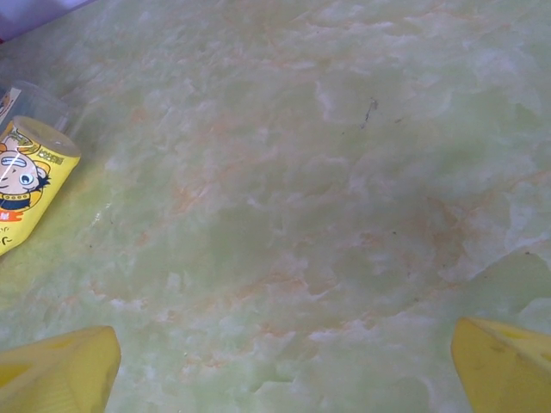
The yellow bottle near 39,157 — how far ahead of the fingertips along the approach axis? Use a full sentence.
Projected onto the approach axis, the distance from the fingertips to the yellow bottle near 39,157 comes to 22.9cm.
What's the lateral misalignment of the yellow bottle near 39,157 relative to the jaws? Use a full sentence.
Compared with the fingertips, the yellow bottle near 39,157 sits off to the side by 22.3cm to the left.
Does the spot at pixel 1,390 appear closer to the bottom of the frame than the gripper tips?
Yes.
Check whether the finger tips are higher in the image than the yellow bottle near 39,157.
No.
